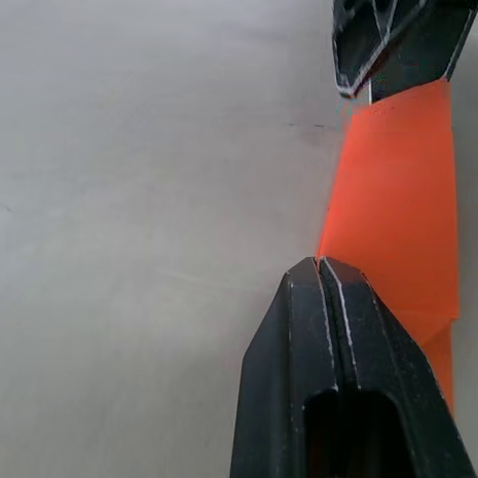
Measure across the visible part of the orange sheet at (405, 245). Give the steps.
Real span: about 3.6 cm
Endpoints: (320, 247), (456, 244)
Span in pixels = sqrt((456 - 320)^2 + (247 - 244)^2) = 136 px
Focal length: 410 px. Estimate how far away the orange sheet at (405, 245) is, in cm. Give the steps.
Depth = focal length * real span / span in pixels = 410 * 3.6 / 136 = 10.9 cm
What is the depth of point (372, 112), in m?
0.137
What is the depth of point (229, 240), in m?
0.135
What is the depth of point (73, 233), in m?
0.135
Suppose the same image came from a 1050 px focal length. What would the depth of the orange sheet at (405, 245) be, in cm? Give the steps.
Depth = focal length * real span / span in pixels = 1050 * 3.6 / 136 = 27.8 cm
